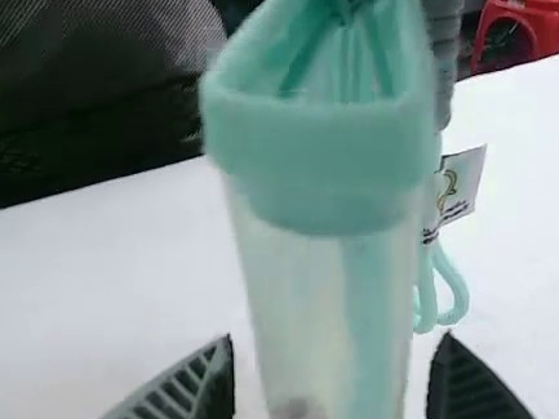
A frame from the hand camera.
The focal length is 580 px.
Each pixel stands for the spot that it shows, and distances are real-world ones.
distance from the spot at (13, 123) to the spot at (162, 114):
0.17 meters.
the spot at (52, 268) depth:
0.38 meters.
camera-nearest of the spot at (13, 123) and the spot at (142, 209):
The spot at (142, 209).
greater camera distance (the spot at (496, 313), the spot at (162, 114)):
The spot at (162, 114).
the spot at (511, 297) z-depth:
0.32 meters.
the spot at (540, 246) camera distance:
0.35 meters.
